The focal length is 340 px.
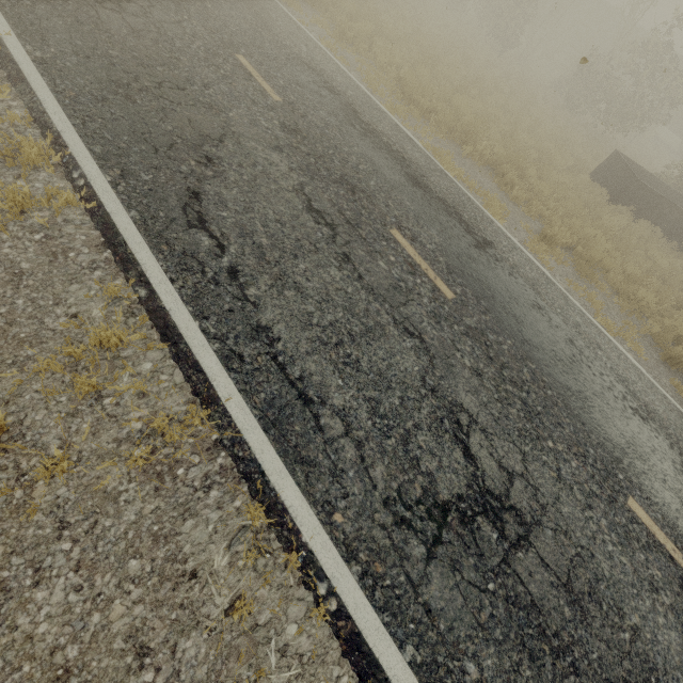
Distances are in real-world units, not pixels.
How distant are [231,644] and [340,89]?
1007 cm

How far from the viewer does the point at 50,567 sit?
89.0 inches

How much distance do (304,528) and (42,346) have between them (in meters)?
2.73

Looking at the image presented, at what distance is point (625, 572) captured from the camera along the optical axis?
3.79m

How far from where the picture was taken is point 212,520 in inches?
108

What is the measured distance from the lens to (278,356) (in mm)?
3578

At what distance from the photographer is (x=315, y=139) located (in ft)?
20.4

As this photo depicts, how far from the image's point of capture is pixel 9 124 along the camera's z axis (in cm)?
400

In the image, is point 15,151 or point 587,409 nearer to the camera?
point 15,151

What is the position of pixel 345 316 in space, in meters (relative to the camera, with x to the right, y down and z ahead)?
(0.05, -0.31, 4.21)

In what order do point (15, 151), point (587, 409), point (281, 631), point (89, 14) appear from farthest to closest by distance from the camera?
point (89, 14) → point (587, 409) → point (15, 151) → point (281, 631)

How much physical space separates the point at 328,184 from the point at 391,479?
4.59 m

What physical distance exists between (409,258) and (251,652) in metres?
4.89

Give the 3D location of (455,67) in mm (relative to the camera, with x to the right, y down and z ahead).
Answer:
(4763, -11472, 14312)

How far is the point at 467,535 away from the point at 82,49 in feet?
26.7

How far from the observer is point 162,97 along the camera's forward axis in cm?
513

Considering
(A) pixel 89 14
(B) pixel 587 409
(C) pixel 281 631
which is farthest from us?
(A) pixel 89 14

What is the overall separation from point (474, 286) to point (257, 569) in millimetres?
4996

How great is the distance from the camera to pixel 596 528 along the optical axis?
13.0ft

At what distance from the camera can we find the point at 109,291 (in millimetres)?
3305

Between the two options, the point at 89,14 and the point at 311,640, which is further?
the point at 89,14

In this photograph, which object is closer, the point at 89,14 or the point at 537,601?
the point at 537,601

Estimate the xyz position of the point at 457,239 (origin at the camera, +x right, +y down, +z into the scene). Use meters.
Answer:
(2.17, -1.91, 6.40)
